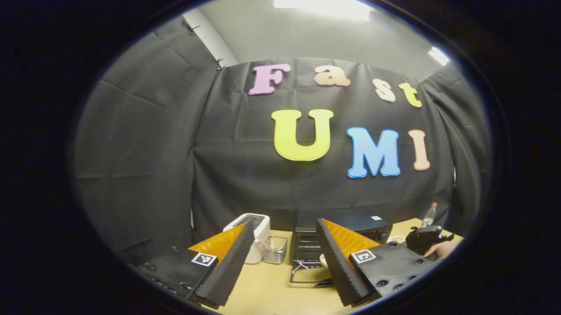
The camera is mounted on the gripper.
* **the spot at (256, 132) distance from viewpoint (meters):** 0.75
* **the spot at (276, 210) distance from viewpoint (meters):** 0.68
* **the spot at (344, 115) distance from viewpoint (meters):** 0.70
